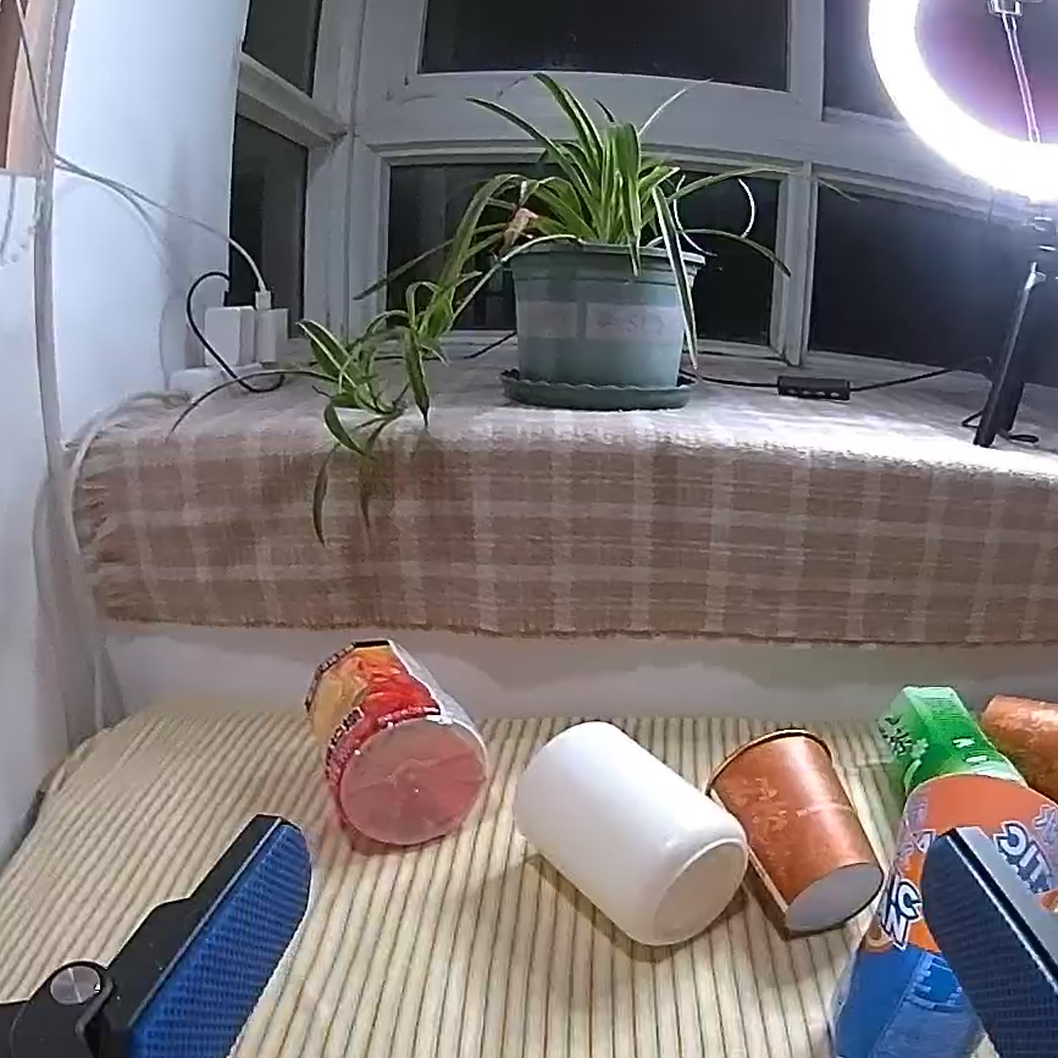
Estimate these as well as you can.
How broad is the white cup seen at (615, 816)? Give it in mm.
68 millimeters
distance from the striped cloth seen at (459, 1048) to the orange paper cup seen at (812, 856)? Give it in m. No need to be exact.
0.17 meters
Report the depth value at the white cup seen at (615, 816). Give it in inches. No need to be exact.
13 inches
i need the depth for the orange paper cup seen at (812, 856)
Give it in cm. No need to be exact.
32 centimeters
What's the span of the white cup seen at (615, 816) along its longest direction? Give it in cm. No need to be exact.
11 centimeters
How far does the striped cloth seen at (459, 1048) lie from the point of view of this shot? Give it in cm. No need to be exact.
27 centimeters
